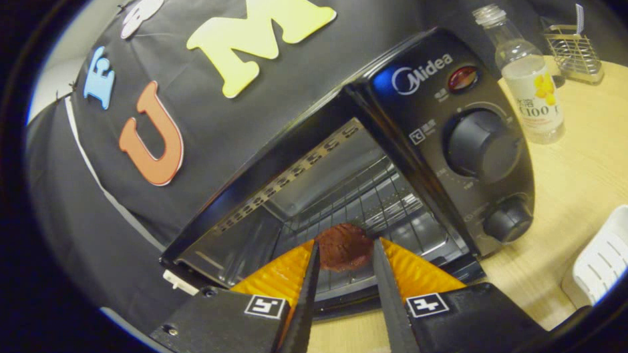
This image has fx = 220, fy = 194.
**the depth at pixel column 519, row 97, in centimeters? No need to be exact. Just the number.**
14

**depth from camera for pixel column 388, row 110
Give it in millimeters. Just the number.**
83

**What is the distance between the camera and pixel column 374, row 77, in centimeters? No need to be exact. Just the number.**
8

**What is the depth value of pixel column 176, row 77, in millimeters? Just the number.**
469

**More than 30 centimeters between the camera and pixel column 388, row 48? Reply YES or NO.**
YES

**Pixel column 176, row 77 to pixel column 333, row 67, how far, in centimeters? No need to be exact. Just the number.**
46

